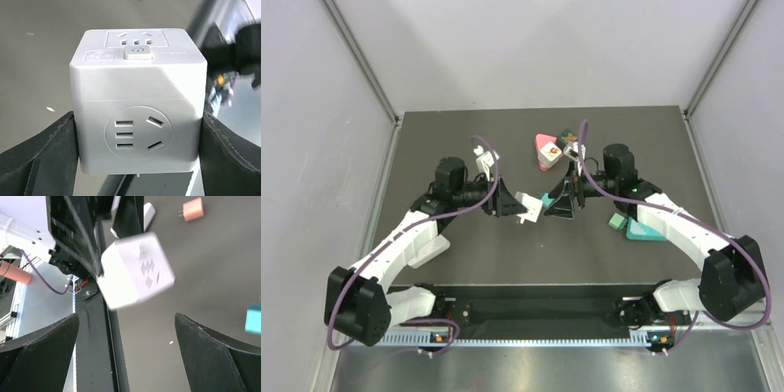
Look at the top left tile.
dist the cube at column 138, row 100 to the point at column 192, row 108 in millimeters?
approximately 24 mm
dist the point at column 49, row 98 to the point at column 197, row 3 in millimeters?
approximately 413 mm
dist the point at column 14, row 84 to the point at column 73, row 13 in millimeters?
approximately 125 mm
dist the point at column 63, row 134 to the point at column 152, row 51 in millimeters?
approximately 52 mm
How far off is the cube at column 138, row 100 from whoever took this picture in millimeters?
approximately 120 mm
